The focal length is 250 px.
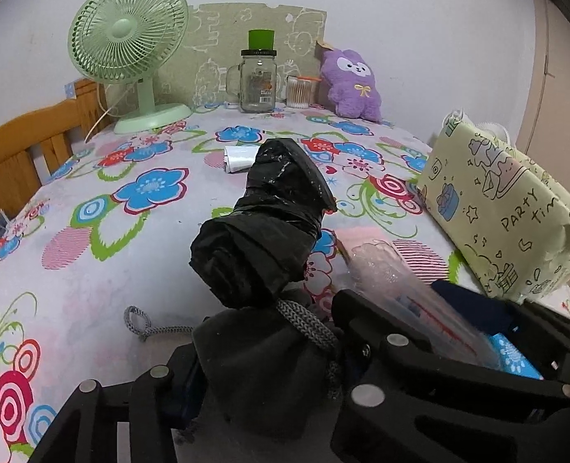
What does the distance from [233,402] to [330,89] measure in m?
0.63

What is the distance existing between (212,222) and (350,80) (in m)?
0.57

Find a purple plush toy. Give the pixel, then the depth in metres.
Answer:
[351, 84], 0.502 metres

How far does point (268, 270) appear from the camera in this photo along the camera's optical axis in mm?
91

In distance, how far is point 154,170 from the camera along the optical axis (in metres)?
0.26

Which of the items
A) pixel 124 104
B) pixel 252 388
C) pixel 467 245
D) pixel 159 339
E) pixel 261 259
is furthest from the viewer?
pixel 124 104

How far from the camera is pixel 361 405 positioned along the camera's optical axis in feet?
0.14

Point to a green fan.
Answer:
[131,50]

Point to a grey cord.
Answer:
[304, 321]

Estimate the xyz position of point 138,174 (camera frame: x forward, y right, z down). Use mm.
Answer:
(258, -170, -72)

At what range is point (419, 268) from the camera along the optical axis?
0.561 feet

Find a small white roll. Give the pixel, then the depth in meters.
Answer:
(240,159), 0.252 meters

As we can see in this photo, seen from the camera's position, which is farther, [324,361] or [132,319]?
[132,319]

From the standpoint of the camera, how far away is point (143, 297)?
13.2 cm

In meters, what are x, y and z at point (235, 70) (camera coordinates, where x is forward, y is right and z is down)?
(0.538, -0.118, -0.410)

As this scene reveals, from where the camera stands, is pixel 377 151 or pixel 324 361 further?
pixel 377 151

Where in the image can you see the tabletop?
(77,301)

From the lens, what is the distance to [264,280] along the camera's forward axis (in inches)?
3.49

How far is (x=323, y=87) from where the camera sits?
0.57 metres

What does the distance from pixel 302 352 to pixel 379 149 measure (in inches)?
14.44

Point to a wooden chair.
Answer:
[12, 161]

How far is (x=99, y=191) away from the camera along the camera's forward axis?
0.749 ft

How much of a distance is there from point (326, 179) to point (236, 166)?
9.4 cm
